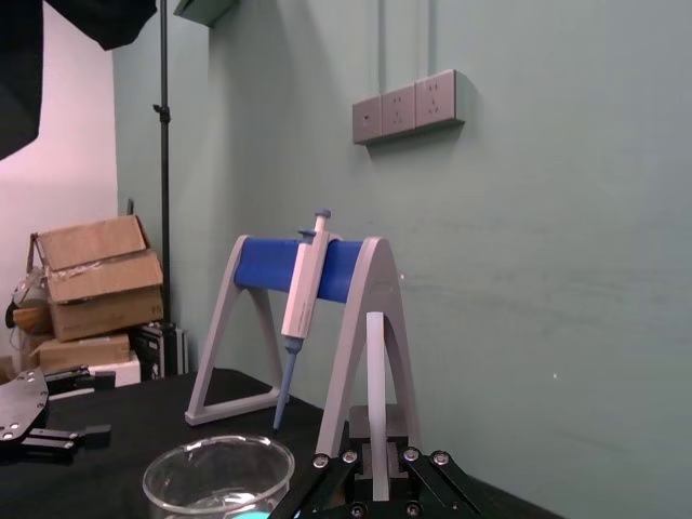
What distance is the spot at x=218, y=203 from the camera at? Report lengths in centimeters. 151.6 cm
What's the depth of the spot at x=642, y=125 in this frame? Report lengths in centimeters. 57.5 cm
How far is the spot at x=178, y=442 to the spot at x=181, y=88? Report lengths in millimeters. 1594 mm
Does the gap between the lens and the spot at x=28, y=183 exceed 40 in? yep
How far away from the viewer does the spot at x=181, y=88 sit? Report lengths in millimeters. 1734 mm
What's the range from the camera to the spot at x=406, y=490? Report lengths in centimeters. 14.4 cm
